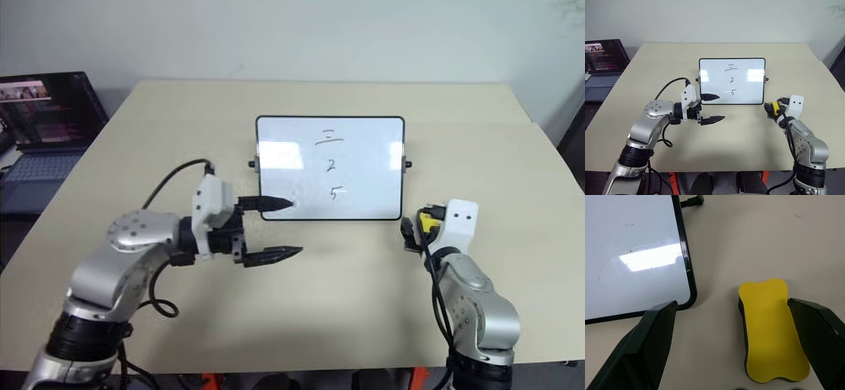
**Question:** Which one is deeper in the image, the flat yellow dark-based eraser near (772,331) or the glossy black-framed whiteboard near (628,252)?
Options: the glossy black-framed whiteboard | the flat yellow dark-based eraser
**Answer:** the glossy black-framed whiteboard

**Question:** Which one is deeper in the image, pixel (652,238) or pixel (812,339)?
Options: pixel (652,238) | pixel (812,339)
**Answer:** pixel (652,238)

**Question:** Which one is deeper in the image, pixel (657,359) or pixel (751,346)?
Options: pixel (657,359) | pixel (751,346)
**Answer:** pixel (751,346)

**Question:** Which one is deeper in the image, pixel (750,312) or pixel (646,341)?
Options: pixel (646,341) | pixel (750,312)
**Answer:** pixel (750,312)

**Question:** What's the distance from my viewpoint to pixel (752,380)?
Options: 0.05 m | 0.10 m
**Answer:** 0.10 m

